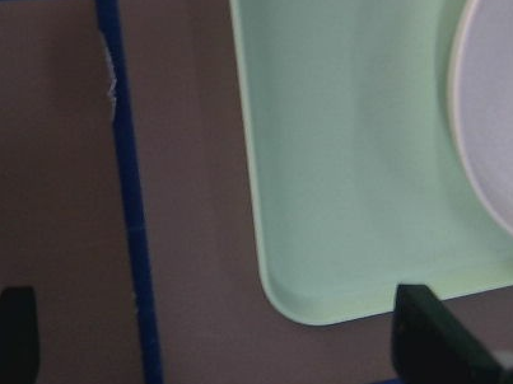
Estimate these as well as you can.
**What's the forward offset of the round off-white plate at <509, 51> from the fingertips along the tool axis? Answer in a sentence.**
Along the gripper's pointing direction, the round off-white plate at <509, 51> lies ahead of the fingertips by 15.8 cm.

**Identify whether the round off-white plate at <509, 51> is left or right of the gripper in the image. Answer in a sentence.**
Compared with the jaws, the round off-white plate at <509, 51> is off to the right.

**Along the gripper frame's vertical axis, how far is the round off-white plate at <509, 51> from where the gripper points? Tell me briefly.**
Move the gripper 6.1 cm up.

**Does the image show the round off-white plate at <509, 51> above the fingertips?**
Yes.

